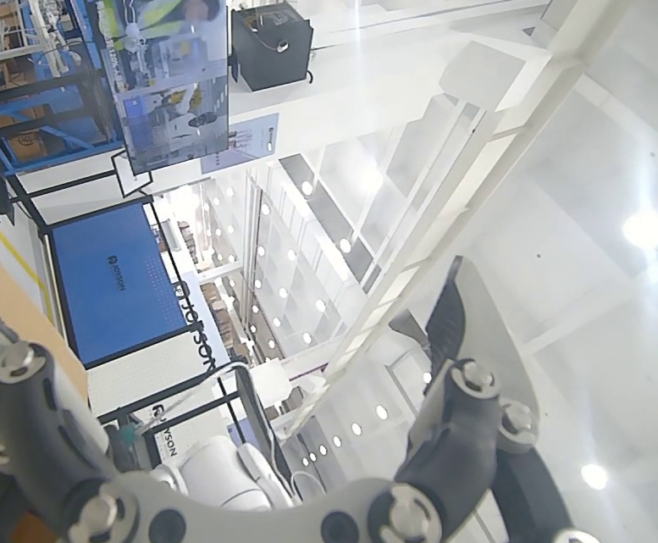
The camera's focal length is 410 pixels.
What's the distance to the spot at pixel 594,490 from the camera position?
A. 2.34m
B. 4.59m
B. 4.59m
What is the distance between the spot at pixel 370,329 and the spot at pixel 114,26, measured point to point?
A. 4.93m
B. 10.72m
A. 4.93m
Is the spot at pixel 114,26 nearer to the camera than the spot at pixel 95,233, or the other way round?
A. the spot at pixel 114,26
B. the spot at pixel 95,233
A. the spot at pixel 114,26
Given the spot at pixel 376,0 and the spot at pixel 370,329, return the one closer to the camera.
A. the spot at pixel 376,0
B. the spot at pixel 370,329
A. the spot at pixel 376,0
